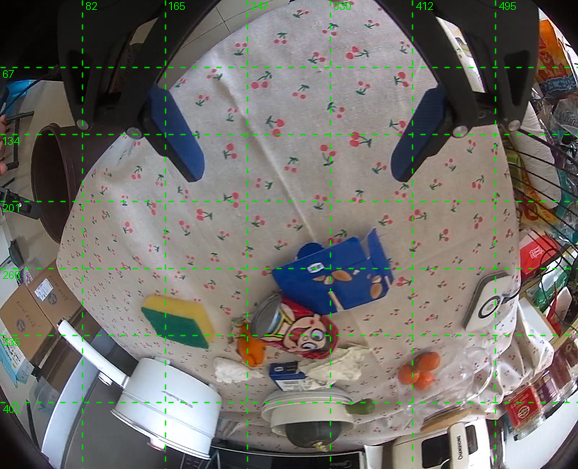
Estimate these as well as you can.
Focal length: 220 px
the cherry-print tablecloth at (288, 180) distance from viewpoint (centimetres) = 18
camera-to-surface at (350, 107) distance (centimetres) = 15
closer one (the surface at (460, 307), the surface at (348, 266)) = surface at (348, 266)
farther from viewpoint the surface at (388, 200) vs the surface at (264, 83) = surface at (388, 200)
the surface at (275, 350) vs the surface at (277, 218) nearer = surface at (277, 218)
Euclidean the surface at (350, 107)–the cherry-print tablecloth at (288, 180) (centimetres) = 8
